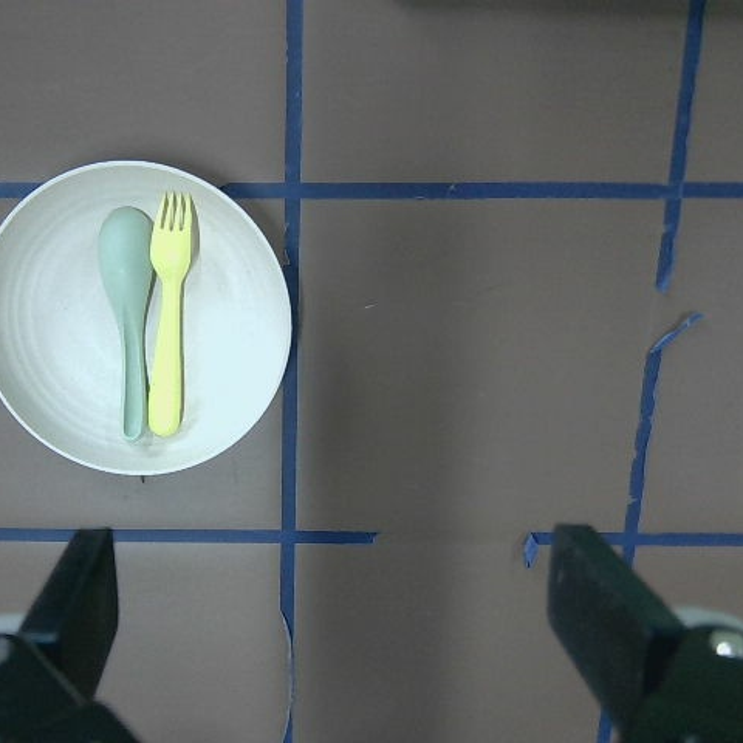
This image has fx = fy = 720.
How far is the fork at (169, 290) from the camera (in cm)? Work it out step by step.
Actual size ≈ 15.6 cm
Edges: (158, 435), (177, 193)
Size in pixels = √((177 − 158)² + (435 − 193)²) = 243 px
Depth = focal length × actual size ÷ size in pixels = 720 × 15.6 ÷ 243 = 46.2 cm
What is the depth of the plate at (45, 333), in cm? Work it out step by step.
Actual size ≈ 19.8 cm
Edges: (133, 161), (133, 474)
Size in pixels = 474 − 161 = 313 px
Depth = focal length × actual size ÷ size in pixels = 720 × 19.8 ÷ 313 = 45.5 cm
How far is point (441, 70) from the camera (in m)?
0.437
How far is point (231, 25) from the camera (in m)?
0.434
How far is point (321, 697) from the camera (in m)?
0.537
